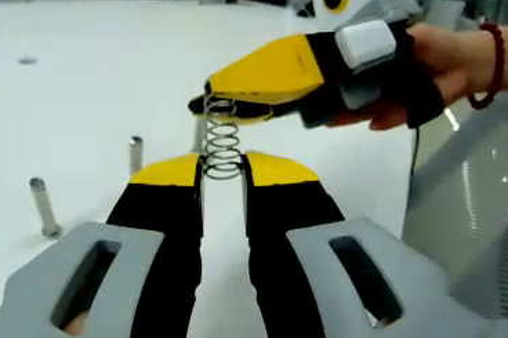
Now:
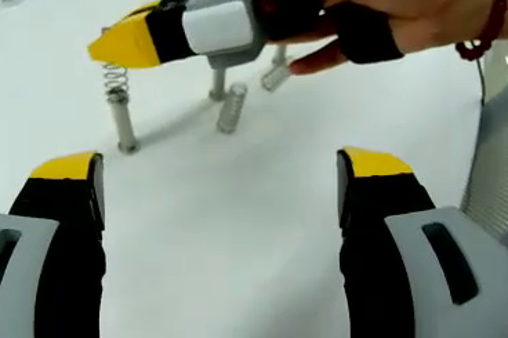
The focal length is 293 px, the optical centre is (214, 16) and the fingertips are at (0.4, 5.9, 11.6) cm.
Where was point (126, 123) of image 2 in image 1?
[48, 210]
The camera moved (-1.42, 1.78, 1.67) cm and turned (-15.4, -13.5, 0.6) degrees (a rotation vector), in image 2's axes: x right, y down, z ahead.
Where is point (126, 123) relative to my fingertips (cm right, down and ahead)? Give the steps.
Match in image 1: (48, 210)
Lens distortion: too large to triangulate
Estimated depth ≈ 18.6 cm
Right of the camera ≈ -6.1 cm
Down from the camera ≈ 7.4 cm
Offset = (right, down, depth) - fingertips = (-6.1, 7.4, 18.6) - (0.4, 5.9, 11.6) = (-6.5, 1.5, 7.0) cm
Between the fingers? no
